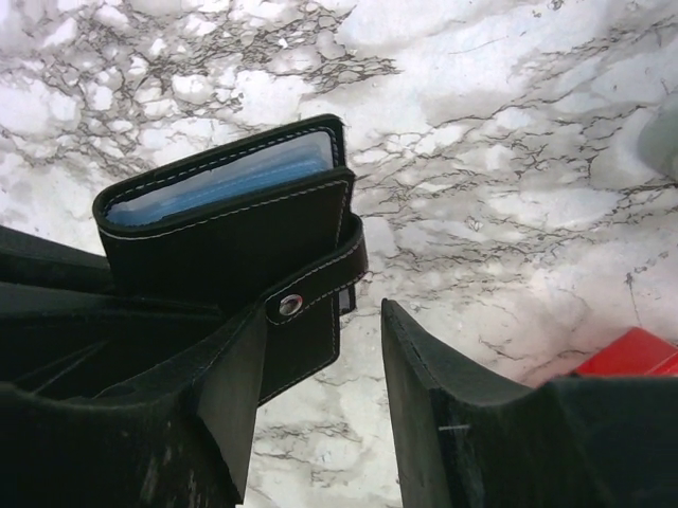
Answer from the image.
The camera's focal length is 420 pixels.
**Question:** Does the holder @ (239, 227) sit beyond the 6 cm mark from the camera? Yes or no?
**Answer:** Yes

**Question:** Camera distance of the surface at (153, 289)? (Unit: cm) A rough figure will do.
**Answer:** 12 cm

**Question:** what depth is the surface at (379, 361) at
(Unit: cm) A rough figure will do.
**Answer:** 30 cm

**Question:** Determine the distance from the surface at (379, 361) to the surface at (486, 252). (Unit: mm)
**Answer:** 108 mm

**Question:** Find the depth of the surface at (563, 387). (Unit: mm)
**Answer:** 34 mm

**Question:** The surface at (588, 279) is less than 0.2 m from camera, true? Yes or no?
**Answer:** No

